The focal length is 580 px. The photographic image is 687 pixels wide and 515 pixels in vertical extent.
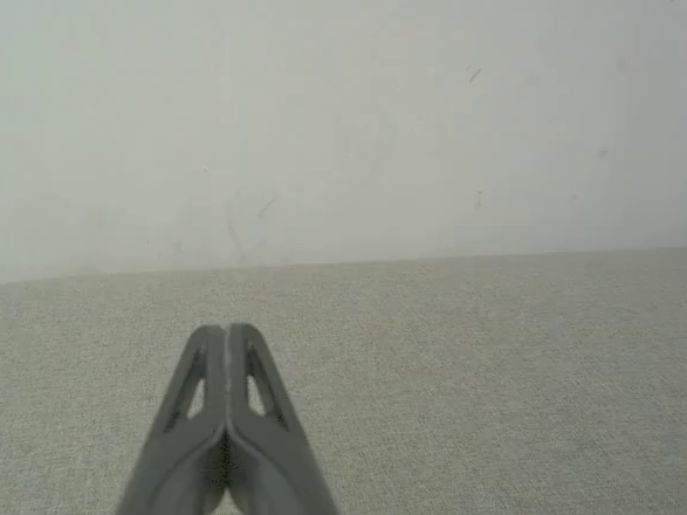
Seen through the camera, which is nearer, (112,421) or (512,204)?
(112,421)

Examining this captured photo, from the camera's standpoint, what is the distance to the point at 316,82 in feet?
1.840

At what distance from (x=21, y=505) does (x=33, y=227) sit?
40.7 centimetres

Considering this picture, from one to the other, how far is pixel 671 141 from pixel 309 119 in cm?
39.6

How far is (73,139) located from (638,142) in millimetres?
594

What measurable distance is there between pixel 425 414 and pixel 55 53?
0.448m

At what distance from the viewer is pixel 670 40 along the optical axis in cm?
61.1

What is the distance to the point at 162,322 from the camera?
38.5 centimetres

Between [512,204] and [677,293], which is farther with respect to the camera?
[512,204]

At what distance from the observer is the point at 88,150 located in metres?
0.547

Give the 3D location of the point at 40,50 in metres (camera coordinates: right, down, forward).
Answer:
(-0.278, -0.192, 0.489)

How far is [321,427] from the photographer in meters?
0.298

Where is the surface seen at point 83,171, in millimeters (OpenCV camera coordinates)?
(-266, -89, 556)

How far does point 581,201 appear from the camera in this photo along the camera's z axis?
69.3 centimetres

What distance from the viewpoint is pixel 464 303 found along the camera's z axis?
415mm

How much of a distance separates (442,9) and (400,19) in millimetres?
39

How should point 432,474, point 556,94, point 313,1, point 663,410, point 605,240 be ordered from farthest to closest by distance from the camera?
point 605,240 > point 556,94 > point 313,1 > point 663,410 > point 432,474

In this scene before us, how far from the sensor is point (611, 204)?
27.68 inches

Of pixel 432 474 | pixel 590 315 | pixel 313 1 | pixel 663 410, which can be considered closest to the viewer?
pixel 432 474

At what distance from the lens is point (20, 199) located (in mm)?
556

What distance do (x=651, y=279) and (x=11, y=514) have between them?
17.33 inches

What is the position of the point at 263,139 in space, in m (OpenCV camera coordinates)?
(-0.082, -0.120, 0.580)

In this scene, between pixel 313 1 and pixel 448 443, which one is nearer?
pixel 448 443
